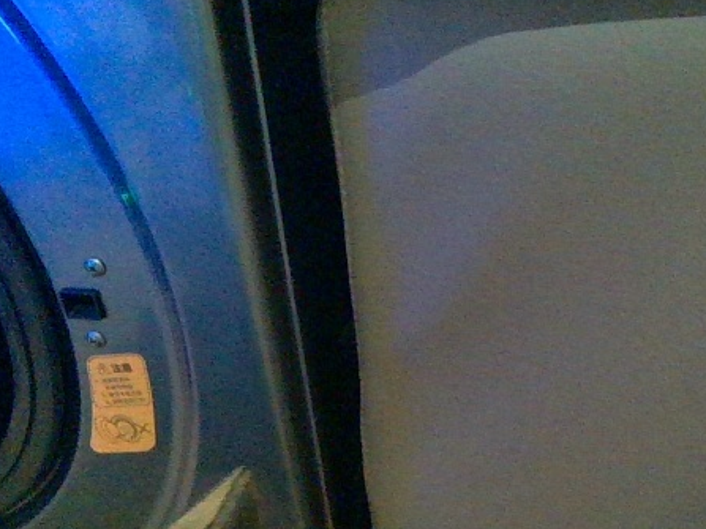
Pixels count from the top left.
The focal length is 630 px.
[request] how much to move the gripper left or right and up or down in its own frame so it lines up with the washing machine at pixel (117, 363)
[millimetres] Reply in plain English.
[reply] The in-plane displacement from the gripper axis to the washing machine at pixel (117, 363) amounts to 165 millimetres left and 96 millimetres down.
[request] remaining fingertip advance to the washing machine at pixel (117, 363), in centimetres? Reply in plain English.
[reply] The forward distance from the fingertips along the gripper's axis to the washing machine at pixel (117, 363) is 18 centimetres.
